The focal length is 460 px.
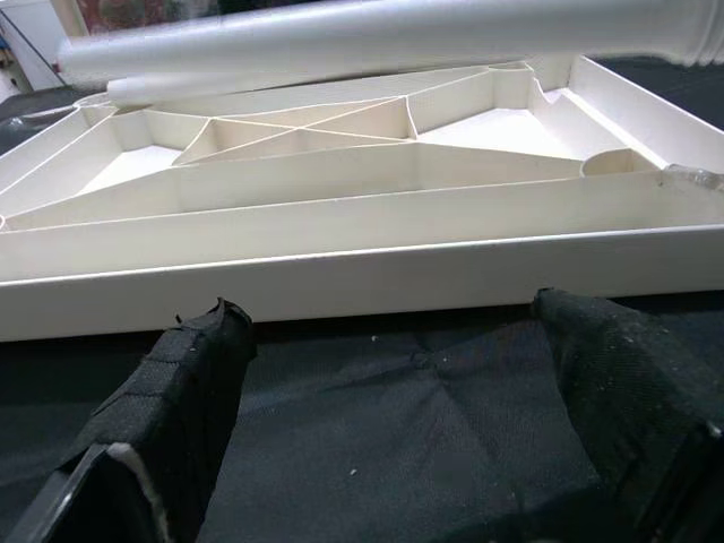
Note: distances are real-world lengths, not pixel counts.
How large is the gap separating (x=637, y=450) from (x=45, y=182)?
1.231 feet

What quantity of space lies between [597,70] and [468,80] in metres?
0.10

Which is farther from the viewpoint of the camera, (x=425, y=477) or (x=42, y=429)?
(x=42, y=429)

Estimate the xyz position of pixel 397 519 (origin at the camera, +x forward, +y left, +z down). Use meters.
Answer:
(0.135, -0.009, 0.072)

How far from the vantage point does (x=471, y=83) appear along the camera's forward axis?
0.37 meters

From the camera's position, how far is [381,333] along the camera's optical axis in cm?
19.4

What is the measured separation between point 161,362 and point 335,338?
0.13 meters

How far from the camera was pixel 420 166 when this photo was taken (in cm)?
27.0

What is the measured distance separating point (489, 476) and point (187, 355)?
0.11 meters

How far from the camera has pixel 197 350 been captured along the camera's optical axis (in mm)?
74

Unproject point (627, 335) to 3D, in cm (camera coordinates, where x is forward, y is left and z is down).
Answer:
(7.2, -4.1, 1.0)

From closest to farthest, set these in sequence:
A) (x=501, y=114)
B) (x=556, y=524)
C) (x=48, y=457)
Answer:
(x=556, y=524), (x=48, y=457), (x=501, y=114)

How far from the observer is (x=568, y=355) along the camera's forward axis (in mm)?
88

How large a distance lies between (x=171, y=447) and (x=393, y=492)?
9.5 cm

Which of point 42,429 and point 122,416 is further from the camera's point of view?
point 42,429

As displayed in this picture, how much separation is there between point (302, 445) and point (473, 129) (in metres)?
0.29

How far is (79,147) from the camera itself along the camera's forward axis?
1.194ft

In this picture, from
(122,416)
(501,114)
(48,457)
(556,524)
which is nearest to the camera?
(122,416)

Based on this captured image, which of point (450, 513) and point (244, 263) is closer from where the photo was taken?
point (450, 513)

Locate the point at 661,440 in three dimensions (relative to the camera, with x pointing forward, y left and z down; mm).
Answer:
(63, -41, 23)

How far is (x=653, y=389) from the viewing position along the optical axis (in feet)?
0.21

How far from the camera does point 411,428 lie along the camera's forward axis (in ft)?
0.52

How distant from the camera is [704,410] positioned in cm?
5.8
